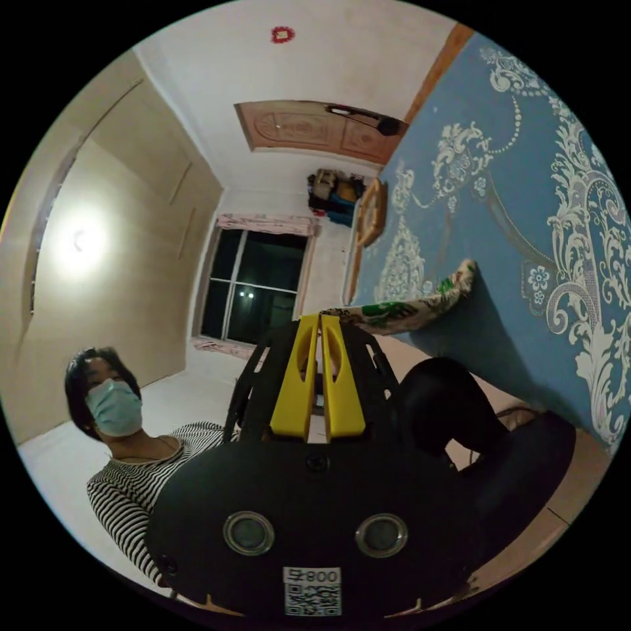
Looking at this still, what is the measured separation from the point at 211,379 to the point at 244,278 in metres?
2.84

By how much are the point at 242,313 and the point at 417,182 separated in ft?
15.40

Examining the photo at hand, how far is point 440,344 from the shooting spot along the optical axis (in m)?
0.51

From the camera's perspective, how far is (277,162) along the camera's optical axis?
312.5 centimetres

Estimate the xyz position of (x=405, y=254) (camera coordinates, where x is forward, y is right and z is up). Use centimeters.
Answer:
(86.7, 46.0, 35.2)

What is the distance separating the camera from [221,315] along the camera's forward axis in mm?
4616

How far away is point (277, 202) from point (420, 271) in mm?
4775

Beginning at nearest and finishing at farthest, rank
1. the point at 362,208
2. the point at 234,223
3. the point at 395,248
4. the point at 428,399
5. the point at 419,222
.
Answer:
the point at 428,399 < the point at 419,222 < the point at 395,248 < the point at 362,208 < the point at 234,223

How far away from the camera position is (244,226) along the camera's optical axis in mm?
4241

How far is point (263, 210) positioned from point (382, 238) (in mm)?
4200

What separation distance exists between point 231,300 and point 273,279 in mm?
1269

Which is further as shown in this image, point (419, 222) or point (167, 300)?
point (167, 300)

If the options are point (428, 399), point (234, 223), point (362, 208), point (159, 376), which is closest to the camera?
point (428, 399)

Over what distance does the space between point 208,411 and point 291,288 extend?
3.44 meters

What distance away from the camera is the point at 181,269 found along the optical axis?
11.354 ft

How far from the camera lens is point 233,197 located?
413.5 cm

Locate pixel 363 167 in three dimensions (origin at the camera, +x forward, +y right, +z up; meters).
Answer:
(3.046, 0.973, 3.257)

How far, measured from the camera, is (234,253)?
4.52m

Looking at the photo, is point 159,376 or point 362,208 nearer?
point 362,208

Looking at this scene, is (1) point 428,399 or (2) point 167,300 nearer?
(1) point 428,399

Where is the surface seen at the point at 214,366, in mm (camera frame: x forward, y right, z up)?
(4271, -2680, -1165)

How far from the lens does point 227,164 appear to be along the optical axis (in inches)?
122.74

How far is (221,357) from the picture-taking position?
427.1 centimetres
